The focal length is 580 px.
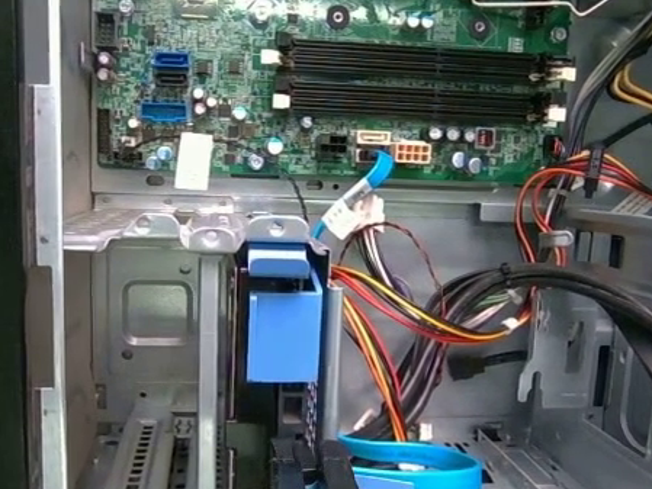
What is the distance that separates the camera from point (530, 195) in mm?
322

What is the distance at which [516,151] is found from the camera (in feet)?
1.049

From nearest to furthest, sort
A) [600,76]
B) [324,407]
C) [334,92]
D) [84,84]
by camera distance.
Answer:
[324,407]
[84,84]
[334,92]
[600,76]

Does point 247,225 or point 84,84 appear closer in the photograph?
point 247,225

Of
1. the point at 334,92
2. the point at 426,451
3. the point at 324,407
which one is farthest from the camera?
the point at 334,92

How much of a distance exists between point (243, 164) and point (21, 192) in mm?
168

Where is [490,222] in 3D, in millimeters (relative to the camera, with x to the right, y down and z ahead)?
(92, -12, 334)

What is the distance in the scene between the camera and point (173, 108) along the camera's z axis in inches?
10.98

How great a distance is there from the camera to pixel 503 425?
1.166ft

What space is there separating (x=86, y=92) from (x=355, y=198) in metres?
0.139

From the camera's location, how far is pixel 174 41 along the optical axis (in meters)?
0.278

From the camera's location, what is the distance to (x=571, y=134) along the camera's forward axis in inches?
12.48

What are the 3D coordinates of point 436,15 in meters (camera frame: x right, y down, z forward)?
(0.056, -0.118, 0.301)

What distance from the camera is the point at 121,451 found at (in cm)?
26.6

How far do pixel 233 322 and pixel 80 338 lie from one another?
0.145 meters

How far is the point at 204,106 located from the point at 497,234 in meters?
0.178

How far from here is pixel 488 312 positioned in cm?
31.1

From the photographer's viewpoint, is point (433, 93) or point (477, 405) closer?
point (433, 93)

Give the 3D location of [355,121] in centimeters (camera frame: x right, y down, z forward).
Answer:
(1.5, -6.4, 29.9)

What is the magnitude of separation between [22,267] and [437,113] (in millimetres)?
226

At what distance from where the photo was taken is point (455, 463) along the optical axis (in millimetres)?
207

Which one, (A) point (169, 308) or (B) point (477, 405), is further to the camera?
(B) point (477, 405)

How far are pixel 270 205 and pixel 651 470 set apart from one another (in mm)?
209
